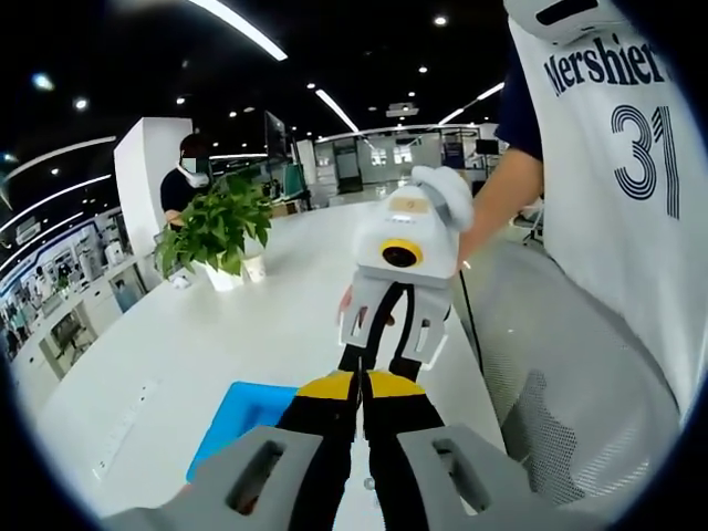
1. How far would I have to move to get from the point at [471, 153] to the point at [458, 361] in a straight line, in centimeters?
Roughly 588.4 centimeters.
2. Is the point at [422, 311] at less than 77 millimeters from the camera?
no
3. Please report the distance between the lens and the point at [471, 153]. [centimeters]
471.0 centimeters, roughly.
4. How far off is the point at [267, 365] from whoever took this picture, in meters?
It's about 0.352 meters away.
